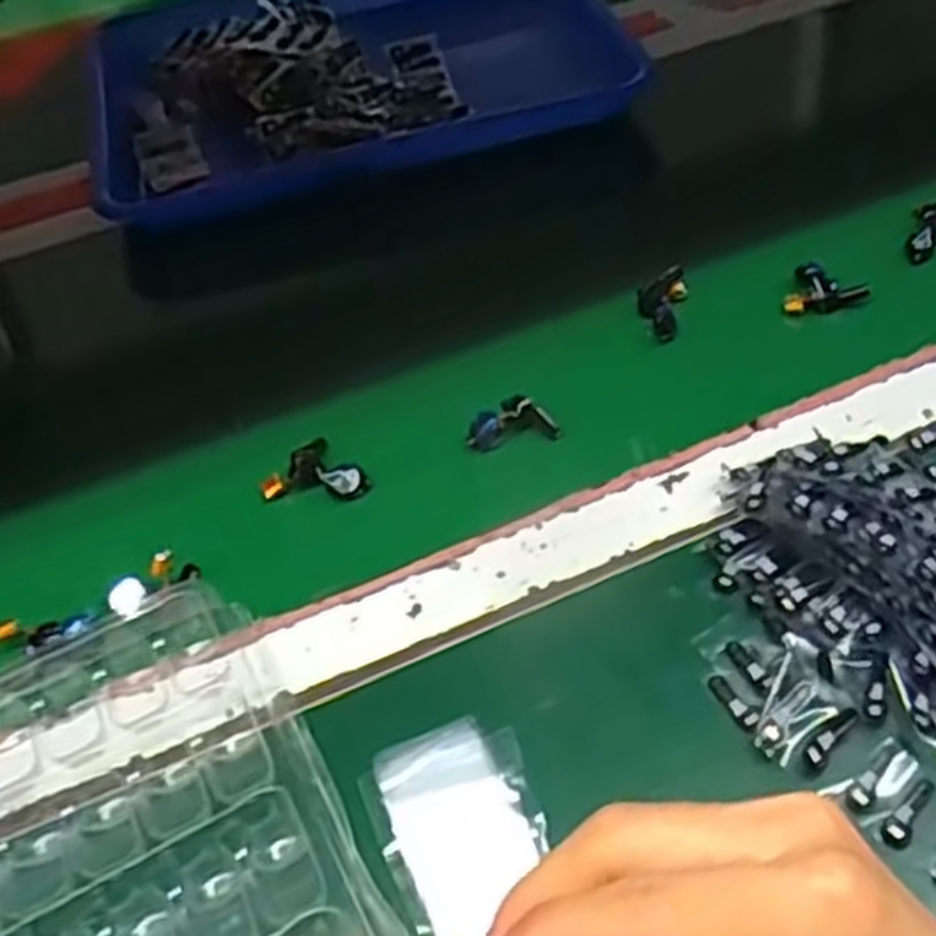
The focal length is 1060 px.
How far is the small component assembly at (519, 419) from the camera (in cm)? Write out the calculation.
Edge pixels: (465, 443), (559, 427)
Actual size ≈ 4.5 cm
Size in pixels = √((559 − 465)² + (443 − 427)²) = 95 px
Distance from the camera = focal length × actual size / size in pixels = 1060 × 4.5 / 95 = 50.2 cm
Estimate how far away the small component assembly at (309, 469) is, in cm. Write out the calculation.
Edge pixels: (261, 485), (371, 484)
Actual size ≈ 5.0 cm
Size in pixels = √((371 − 261)² + (485 − 484)²) = 110 px
Distance from the camera = focal length × actual size / size in pixels = 1060 × 5.0 / 110 = 48.2 cm
